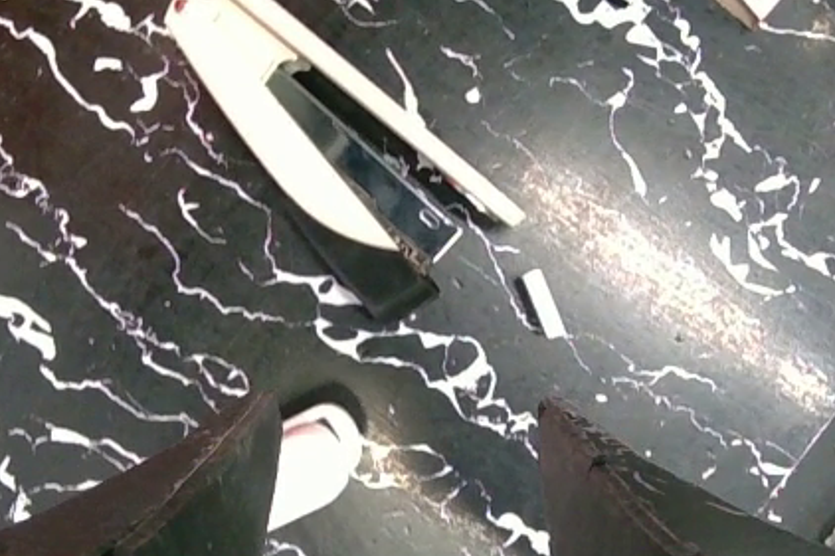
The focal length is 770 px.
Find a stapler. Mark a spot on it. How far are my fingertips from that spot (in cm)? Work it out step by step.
Where the fingertips would meet: at (404, 416), depth ~ 14.9 cm
Stapler: at (378, 230), depth ~ 28.8 cm
Forward = object depth - fingertip depth = 28.8 - 14.9 = 13.9 cm
Right of the fingertips ~ -1.1 cm
Down from the fingertips ~ -5.1 cm
Straight-line distance = sqrt(forward**2 + right**2 + down**2) = sqrt(13.9**2 + (-1.1)**2 + (-5.1)**2) = 14.8 cm
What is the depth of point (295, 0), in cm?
31.0
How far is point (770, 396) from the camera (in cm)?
31.4
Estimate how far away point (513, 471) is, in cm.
31.8
